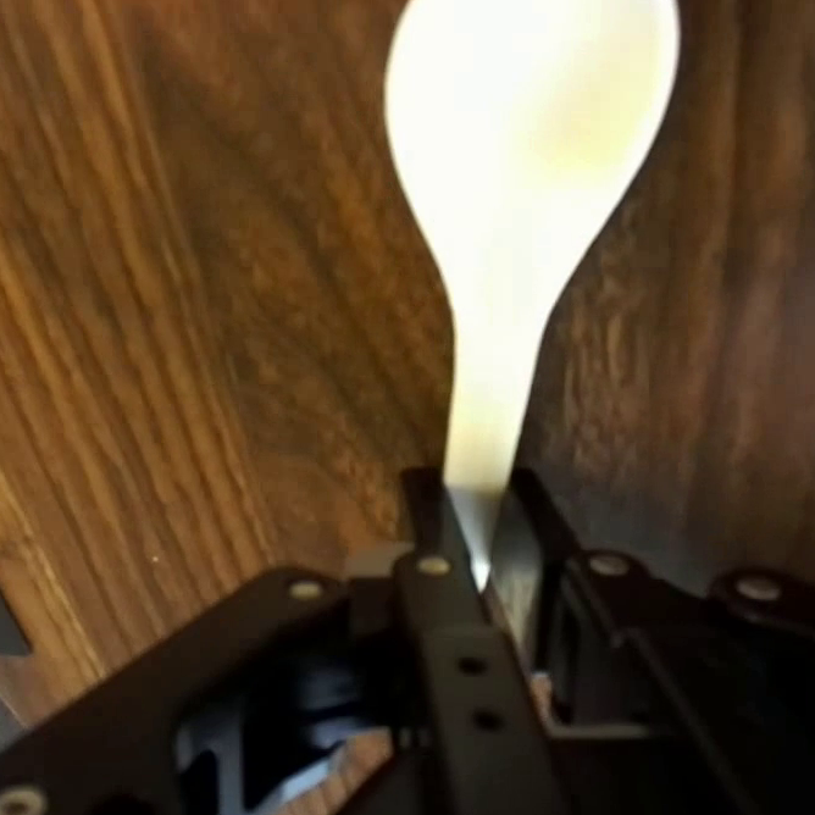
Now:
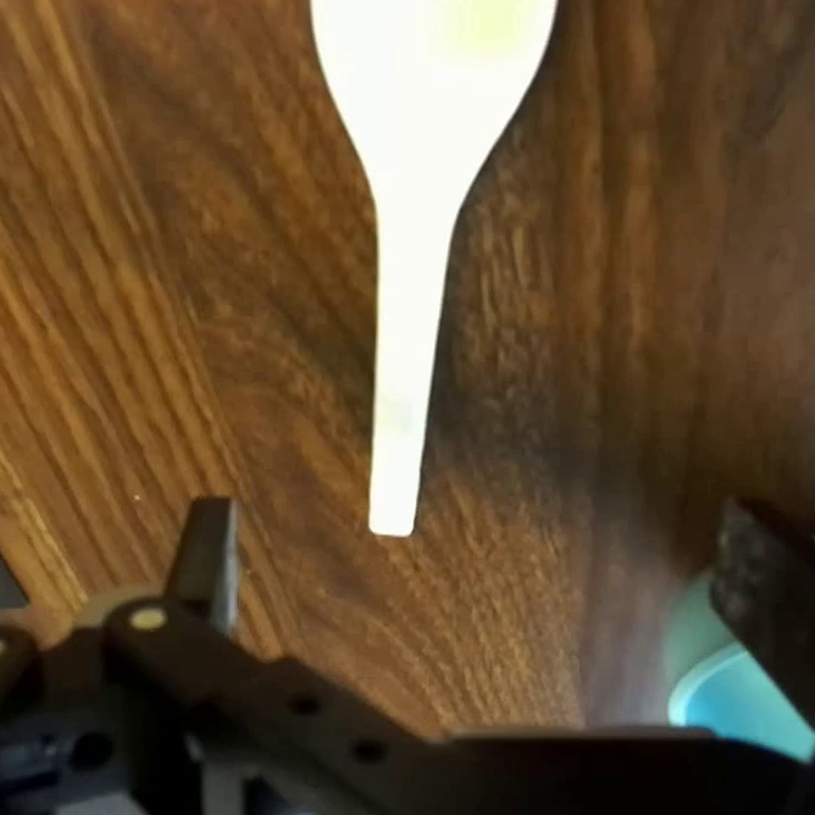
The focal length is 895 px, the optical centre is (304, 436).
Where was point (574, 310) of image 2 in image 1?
[670, 413]
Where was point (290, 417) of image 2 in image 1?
[331, 494]
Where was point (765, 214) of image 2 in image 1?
out of view
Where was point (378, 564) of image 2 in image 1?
hidden
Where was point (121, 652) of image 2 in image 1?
on the gripper
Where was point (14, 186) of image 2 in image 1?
[45, 220]
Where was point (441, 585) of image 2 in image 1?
hidden
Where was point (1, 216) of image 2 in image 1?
[29, 251]
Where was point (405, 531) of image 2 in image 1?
hidden
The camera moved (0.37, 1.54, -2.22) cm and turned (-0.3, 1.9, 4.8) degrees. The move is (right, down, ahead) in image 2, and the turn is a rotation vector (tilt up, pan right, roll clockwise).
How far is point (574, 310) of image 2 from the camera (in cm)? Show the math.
Same point in image 1: (670, 413)
Lens distortion: small
Without the rotation = (670, 413) rotated by (0.3, -1.9, -4.8) degrees = (633, 380)
Parallax in y = 380 − 310 = 70 px
Pixels from centre = 380 − 436 = -56 px
Depth = (focal length × move down − pixels from centre × move ahead) / parallax = (895 × 1.54 − (-56) × (-2.22)) / 70 = (1378.3 − 124.32) / 70 = 1253.98 / 70 = 17.9 cm
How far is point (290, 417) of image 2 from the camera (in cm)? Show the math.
Same point in image 1: (331, 494)
Lens distortion: small
Without the rotation = (331, 494) rotated by (0.3, -1.9, -4.8) degrees = (306, 488)
Parallax in y = 488 − 417 = 71 px
Pixels from centre = 488 − 436 = 52 px
Depth = (focal length × move down − pixels from centre × move ahead) / parallax = (895 × 1.54 − 52 × (-2.22)) / 71 = (1378.3 − (-115.44)) / 71 = 1493.74 / 71 = 21.0 cm
